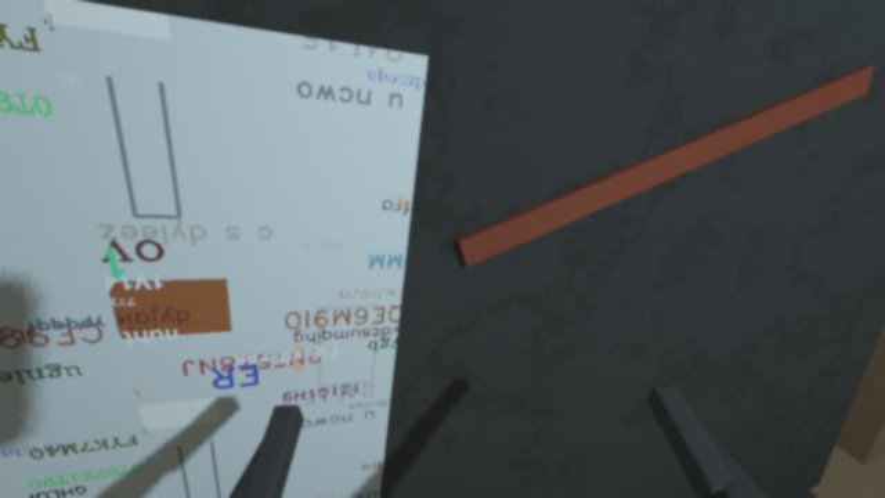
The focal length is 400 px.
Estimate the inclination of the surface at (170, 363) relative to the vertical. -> 90 degrees
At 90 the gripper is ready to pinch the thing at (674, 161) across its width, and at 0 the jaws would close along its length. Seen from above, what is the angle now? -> 15 degrees
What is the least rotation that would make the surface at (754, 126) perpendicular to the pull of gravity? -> 1 degree
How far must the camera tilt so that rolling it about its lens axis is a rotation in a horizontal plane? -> 32 degrees
